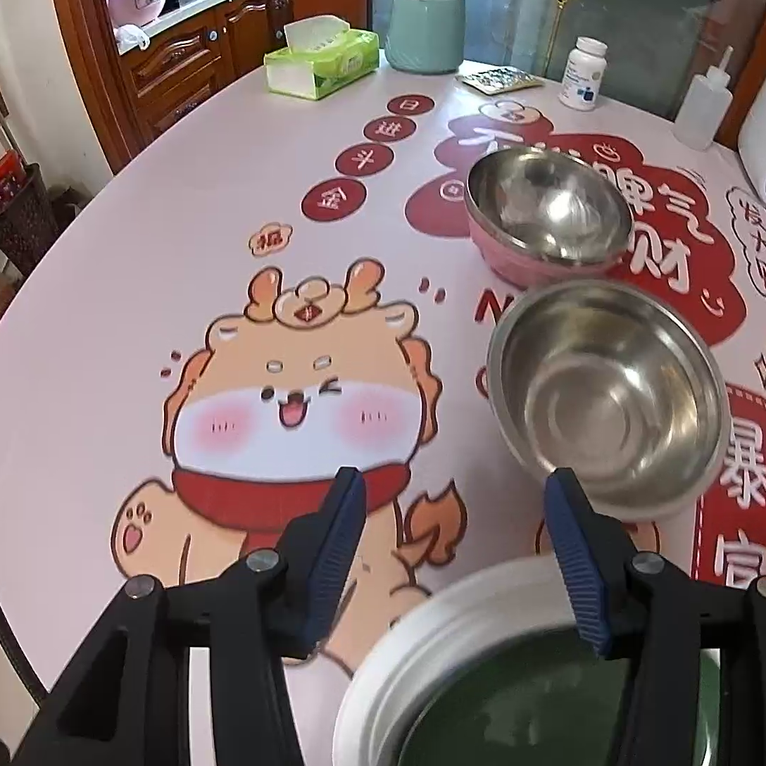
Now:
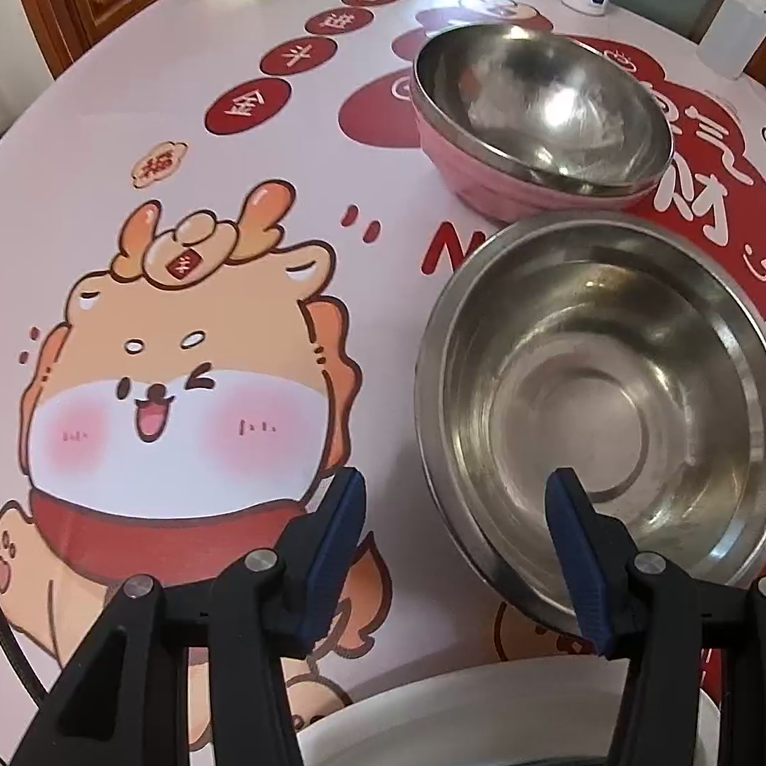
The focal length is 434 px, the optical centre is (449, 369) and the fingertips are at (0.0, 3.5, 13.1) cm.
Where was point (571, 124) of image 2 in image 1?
[567, 218]
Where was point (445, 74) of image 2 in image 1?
[485, 189]
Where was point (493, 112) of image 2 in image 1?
[516, 213]
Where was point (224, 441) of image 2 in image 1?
[350, 426]
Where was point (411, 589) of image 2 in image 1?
[480, 516]
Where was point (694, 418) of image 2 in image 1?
[661, 409]
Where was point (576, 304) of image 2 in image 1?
[578, 335]
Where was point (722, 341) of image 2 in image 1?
[675, 356]
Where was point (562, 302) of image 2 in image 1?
[568, 334]
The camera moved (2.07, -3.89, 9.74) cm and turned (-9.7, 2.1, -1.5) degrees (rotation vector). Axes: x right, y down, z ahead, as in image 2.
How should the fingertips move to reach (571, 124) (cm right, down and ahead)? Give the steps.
In image 1: (567, 218)
Lens distortion: too large to triangulate
Estimated depth ≈ 18.4 cm
Right of the camera ≈ 6.0 cm
Down from the camera ≈ -12.1 cm
Offset = (right, down, depth) - fingertips = (6.0, -12.1, 18.4) - (0.0, 3.5, 13.1) = (6.0, -15.6, 5.3) cm
Is that point where the fingertips would close? no
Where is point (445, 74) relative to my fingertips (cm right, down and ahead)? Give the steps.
In image 1: (485, 189)
Lens distortion: too large to triangulate
Estimated depth ≈ 15.8 cm
Right of the camera ≈ -0.2 cm
Down from the camera ≈ -12.9 cm
Offset = (right, down, depth) - fingertips = (-0.2, -12.9, 15.8) - (0.0, 3.5, 13.1) = (-0.2, -16.4, 2.7) cm
Is that point where the fingertips would close? no
